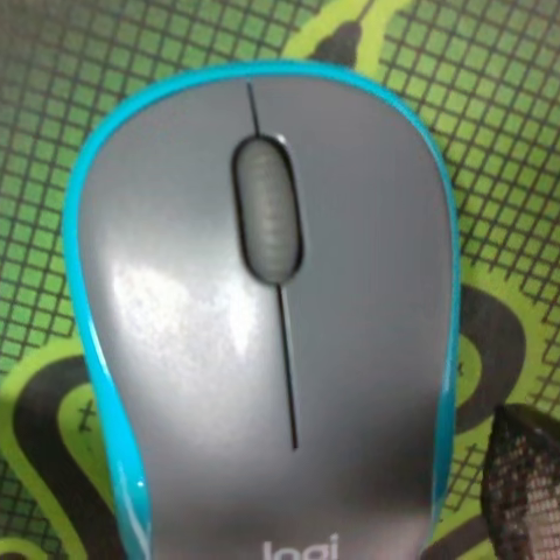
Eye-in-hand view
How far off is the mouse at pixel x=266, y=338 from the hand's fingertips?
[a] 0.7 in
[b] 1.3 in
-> b
